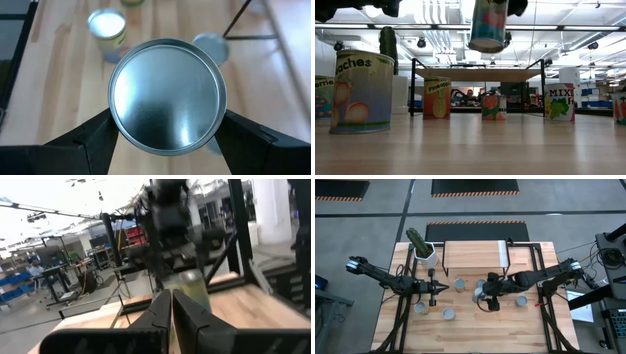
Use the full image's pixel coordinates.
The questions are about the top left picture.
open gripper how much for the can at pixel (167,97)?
0.065 m
